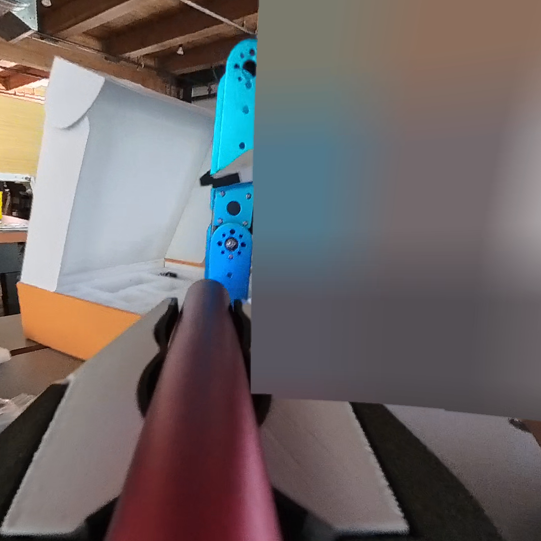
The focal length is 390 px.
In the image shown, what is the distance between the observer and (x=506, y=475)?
362mm

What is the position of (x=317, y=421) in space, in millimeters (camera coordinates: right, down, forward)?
(10, 33, 81)

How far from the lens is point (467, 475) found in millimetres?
353

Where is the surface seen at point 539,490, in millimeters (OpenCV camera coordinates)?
(230, 196, 345)

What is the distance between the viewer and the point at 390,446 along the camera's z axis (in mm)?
77

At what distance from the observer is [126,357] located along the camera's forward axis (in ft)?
0.31

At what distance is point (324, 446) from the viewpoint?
2.93 inches

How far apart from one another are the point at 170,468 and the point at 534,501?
397 mm

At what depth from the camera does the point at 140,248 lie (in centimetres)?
72.0

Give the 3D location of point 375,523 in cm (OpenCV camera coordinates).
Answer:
(1.7, 4.2, 6.1)

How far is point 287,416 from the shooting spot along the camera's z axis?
81 mm

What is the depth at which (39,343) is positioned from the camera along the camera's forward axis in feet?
1.68

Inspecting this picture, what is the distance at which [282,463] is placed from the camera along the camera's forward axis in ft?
0.23
